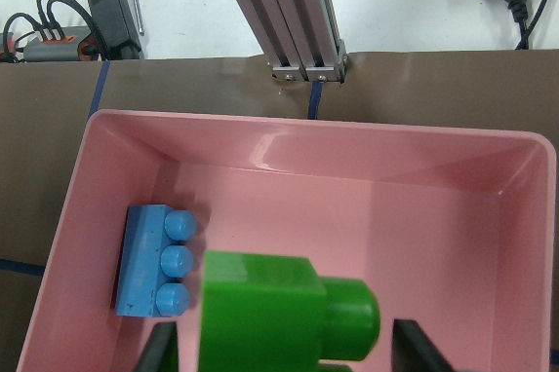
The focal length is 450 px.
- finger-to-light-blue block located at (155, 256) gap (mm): 244
